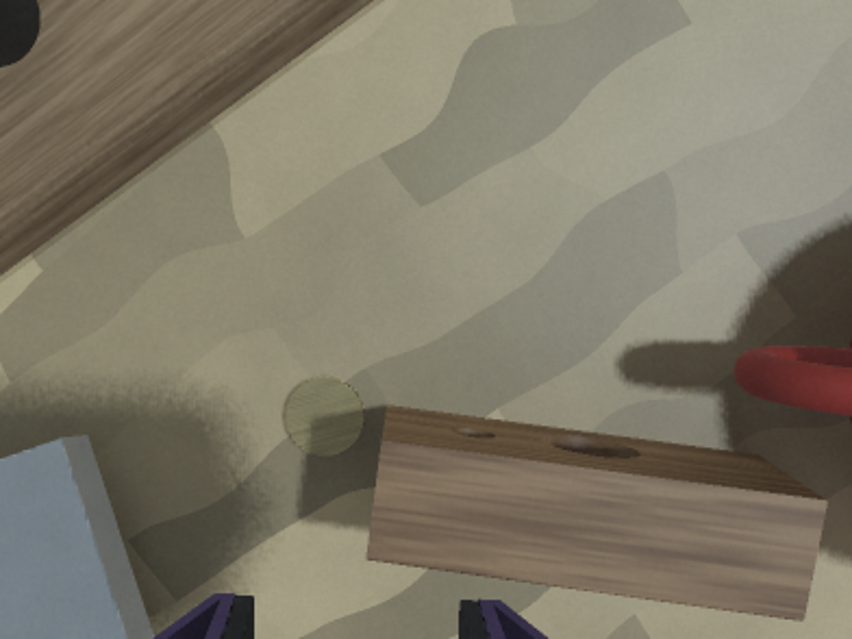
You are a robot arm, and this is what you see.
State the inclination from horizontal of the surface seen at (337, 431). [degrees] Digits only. 0
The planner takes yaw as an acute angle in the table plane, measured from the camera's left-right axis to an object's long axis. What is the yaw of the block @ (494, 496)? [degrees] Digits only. 8
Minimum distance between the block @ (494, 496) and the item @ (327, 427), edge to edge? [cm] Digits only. 0.6
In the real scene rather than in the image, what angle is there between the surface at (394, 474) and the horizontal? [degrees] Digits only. 0
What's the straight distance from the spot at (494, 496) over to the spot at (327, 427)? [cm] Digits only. 6.4
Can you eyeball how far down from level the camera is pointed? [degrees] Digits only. 85
